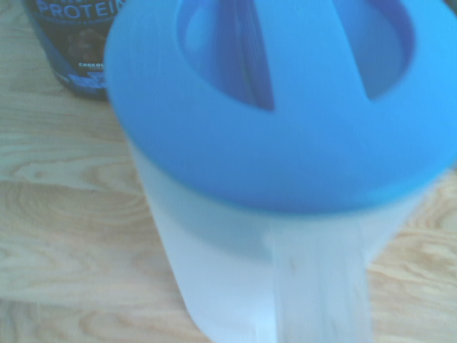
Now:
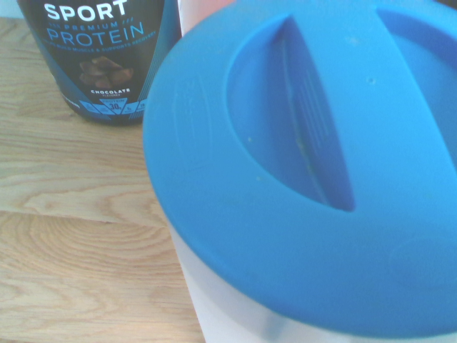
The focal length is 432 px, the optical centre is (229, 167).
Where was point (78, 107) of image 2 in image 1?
[67, 81]
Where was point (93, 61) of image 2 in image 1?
[80, 33]
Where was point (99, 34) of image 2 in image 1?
[86, 6]
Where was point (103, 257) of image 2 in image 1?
[89, 223]
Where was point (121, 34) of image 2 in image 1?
[106, 7]
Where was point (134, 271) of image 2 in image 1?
[118, 236]
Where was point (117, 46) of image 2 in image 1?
[103, 19]
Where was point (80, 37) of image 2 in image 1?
[68, 9]
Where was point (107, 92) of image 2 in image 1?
[94, 65]
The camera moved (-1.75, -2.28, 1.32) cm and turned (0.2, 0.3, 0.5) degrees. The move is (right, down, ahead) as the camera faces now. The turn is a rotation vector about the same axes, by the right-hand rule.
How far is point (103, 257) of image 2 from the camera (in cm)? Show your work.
Same point in image 1: (89, 223)
Lens distortion: small
Corrected for the turn = (89, 223) rotated by (-0.2, -0.3, -0.5) degrees = (87, 226)
Disparity in y = 226 − 257 = -31 px
Pixels from centre = 226 − 167 = 59 px
Depth = (focal length × move down − pixels from centre × move ahead) ÷ disparity = (432 × (-2.28) − 59 × 1.32) ÷ (-31) = (-984.96 − 77.88) ÷ (-31) = -1062.84 ÷ (-31) = 34.3 cm
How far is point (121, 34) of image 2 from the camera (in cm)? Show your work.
Same point in image 1: (106, 7)
Lens distortion: small
Corrected for the turn = (106, 7) rotated by (-0.2, -0.3, -0.5) degrees = (102, 10)
Disparity in y = 10 − 34 = -24 px
Pixels from centre = 10 − 167 = -157 px
Depth = (focal length × move down − pixels from centre × move ahead) ÷ disparity = (432 × (-2.28) − (-157) × 1.32) ÷ (-24) = (-984.96 − (-207.24)) ÷ (-24) = -777.72 ÷ (-24) = 32.4 cm
